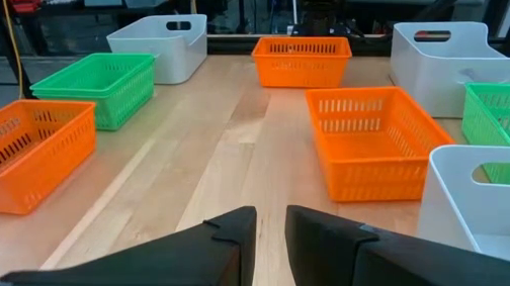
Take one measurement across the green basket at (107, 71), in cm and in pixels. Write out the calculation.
Physical span: about 16.9 cm
Edges: (33, 91), (152, 91)
Span in pixels = 152 - 33 = 119 px
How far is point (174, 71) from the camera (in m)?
0.58
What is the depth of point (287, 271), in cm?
27.1
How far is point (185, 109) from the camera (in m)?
0.52
